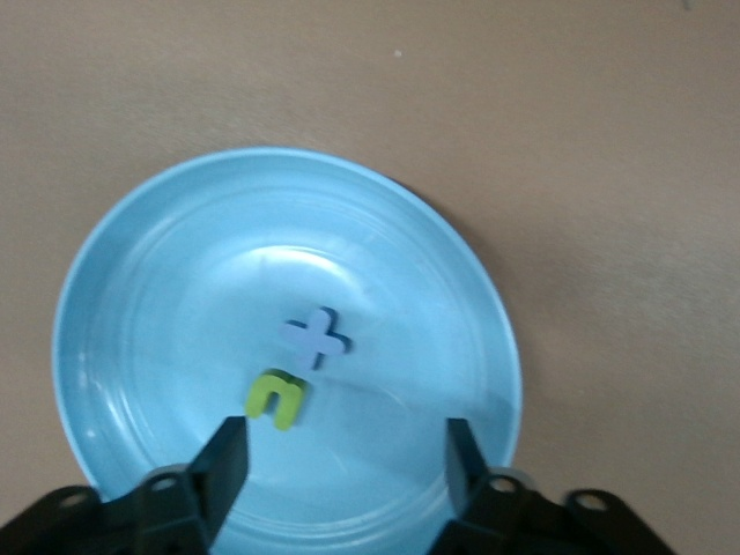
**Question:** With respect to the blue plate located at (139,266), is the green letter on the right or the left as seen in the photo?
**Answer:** right

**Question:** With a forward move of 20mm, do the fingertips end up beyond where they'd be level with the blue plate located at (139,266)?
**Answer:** no

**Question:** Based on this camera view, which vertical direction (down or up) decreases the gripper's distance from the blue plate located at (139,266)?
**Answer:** up

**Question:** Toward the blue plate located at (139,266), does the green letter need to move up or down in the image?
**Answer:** up

